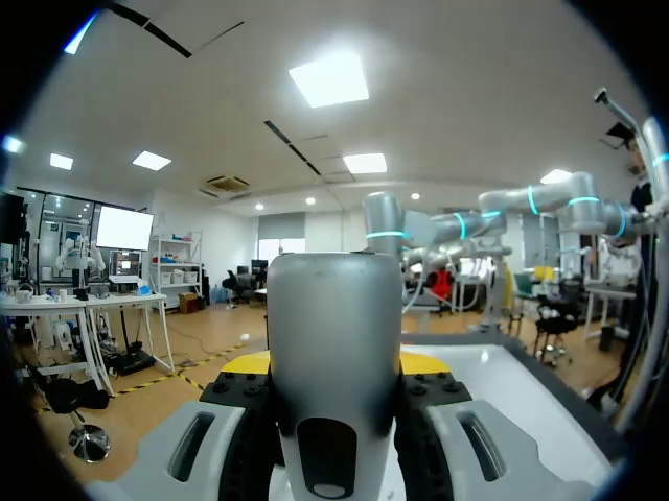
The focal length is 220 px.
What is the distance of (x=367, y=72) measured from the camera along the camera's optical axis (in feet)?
4.589

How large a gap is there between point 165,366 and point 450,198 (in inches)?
215.03

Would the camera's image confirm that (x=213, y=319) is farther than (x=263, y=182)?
No

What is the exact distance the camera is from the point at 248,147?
8.471ft

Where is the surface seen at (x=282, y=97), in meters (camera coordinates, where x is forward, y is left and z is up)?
(1.695, 0.557, 1.575)

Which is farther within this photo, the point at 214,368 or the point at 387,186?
the point at 387,186

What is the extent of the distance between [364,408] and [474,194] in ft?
16.234

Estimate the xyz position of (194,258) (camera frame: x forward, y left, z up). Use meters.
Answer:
(4.234, 3.262, 0.001)

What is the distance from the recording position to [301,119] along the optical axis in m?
2.106

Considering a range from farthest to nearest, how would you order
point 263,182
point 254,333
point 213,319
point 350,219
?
point 350,219 > point 263,182 > point 213,319 > point 254,333

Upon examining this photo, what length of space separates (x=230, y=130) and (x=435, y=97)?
91.29 inches

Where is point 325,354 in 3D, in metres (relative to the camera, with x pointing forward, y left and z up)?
(0.069, 0.005, -0.032)

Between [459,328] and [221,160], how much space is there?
177.41 inches

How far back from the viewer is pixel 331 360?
0.225 ft

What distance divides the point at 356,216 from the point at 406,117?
3.346 metres

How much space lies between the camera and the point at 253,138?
2.378 m

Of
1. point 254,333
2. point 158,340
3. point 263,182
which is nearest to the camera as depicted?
point 158,340

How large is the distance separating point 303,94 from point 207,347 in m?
2.921

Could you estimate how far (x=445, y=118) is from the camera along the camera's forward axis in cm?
190.0

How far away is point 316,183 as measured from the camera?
4067mm

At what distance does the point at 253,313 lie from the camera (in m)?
4.112

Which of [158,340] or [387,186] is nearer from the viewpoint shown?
[158,340]

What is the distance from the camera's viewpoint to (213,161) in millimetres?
2800
